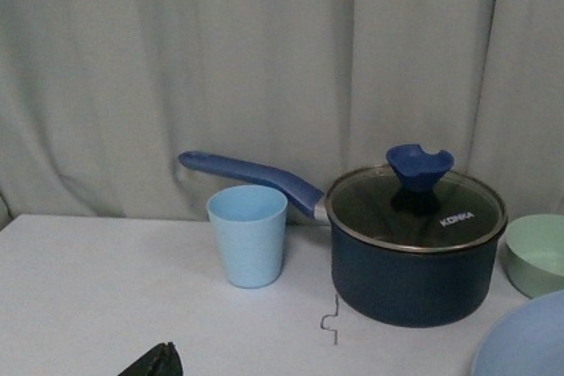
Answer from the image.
How far do I need to slide sideways to line up with the light blue cup at 249,259 (centimetres)?
Answer: 9.6 centimeters to the left.
How far does the hand have to reach forward to get level with the light blue cup at 249,259 (centimetres)?
Answer: ~36.4 centimeters.
